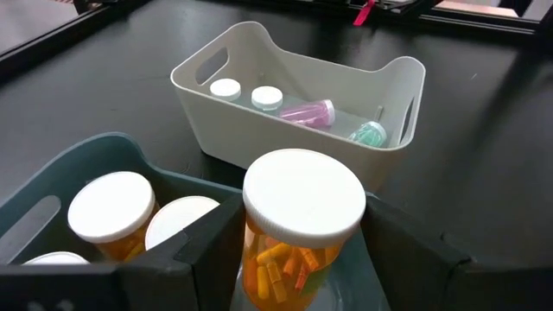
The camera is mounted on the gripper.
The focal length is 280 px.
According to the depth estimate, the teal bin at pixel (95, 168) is eighteen centimetres from the camera.
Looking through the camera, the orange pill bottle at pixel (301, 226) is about eight centimetres away.
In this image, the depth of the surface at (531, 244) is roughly twenty-two centimetres.
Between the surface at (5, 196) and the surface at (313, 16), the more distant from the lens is the surface at (313, 16).
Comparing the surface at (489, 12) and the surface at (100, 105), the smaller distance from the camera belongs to the surface at (100, 105).
